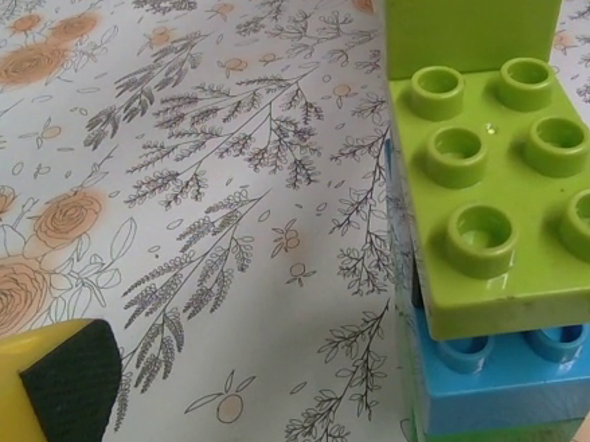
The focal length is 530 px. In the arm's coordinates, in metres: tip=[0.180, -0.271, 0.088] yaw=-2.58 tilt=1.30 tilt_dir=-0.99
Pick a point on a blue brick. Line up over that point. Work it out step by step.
Blue brick: at (518, 380)
Where the gripper would land: below the image
Error right in the image ≈ 0.025 m
Error up in the image ≈ -0.010 m, ignoring height (the point only appears above the landing spot because of the viewpoint)
Image right, in the arm's axes = (cos(yaw), sin(yaw)) = (cos(-2.58), sin(-2.58)) = (-0.846, -0.533)
Image up, in the arm's axes = (-sin(yaw), cos(yaw)) = (0.533, -0.846)
Move = error right × image right + error up × image up = 0.025 × (-0.846, -0.533) + (-0.010) × (0.533, -0.846) = (-0.026, -0.005) m
New position = tip + move = (0.180, -0.271) + (-0.026, -0.005) = (0.154, -0.276) m
Distance to move = √((-0.026)² + (-0.005)²) = 0.026 m
Lined up before moving (within 0.02 m)? 0.026 ≥ 0.02, so no
